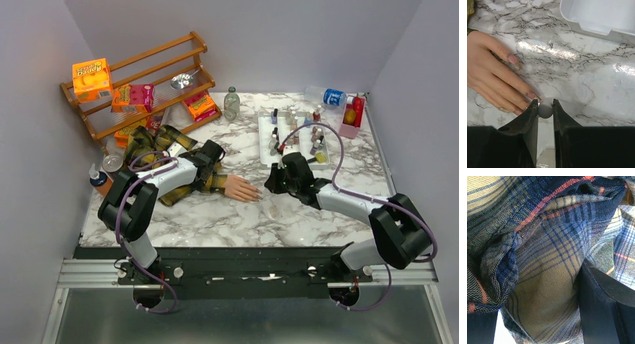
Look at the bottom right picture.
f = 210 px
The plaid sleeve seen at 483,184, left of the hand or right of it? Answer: left
